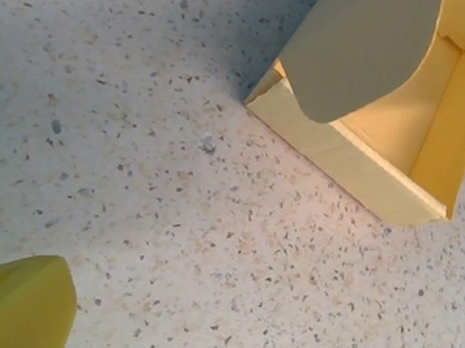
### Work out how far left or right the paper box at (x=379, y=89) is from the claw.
2.3cm right

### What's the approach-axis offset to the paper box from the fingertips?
approx. 7.7cm

